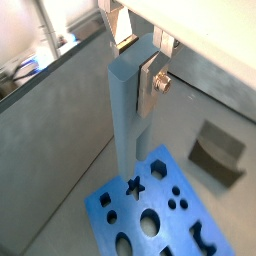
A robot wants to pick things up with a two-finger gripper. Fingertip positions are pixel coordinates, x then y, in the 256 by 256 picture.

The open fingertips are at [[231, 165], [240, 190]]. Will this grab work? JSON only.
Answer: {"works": true}

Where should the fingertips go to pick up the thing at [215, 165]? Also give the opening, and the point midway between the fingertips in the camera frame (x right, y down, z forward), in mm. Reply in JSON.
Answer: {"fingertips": [[215, 179], [228, 164]], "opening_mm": 56, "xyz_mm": [248, 82, 397]}

